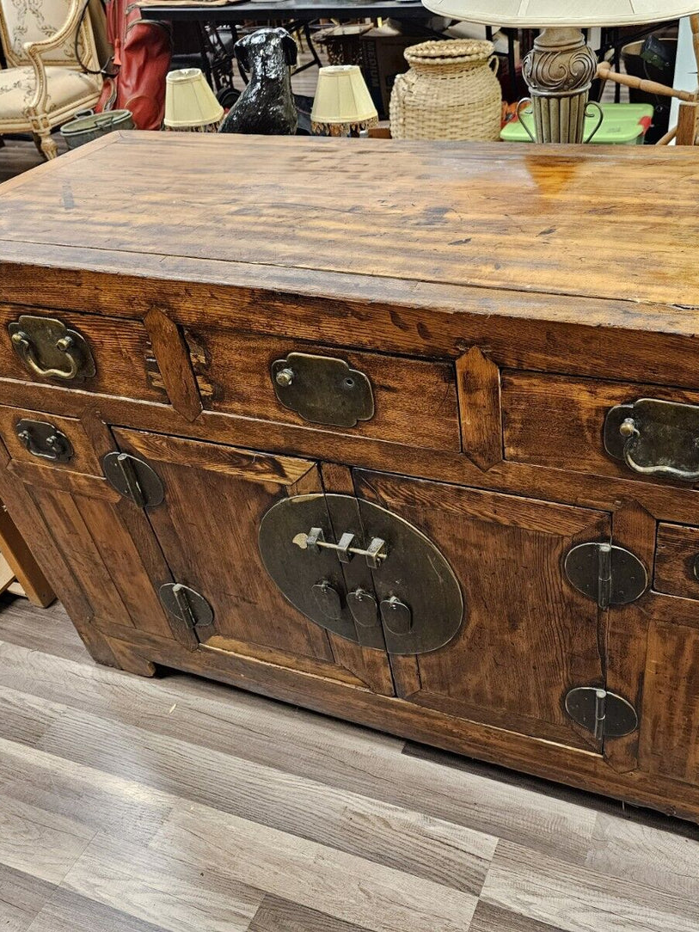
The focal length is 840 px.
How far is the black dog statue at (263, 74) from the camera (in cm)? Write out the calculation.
Edge pixels: (260, 28), (260, 135)
Real span ≈ 22.3 cm
Span in the image = 135 - 28 = 107 px
Depth = focal length * real span / span in the image = 840 * 22.3 / 107 = 175.1 cm
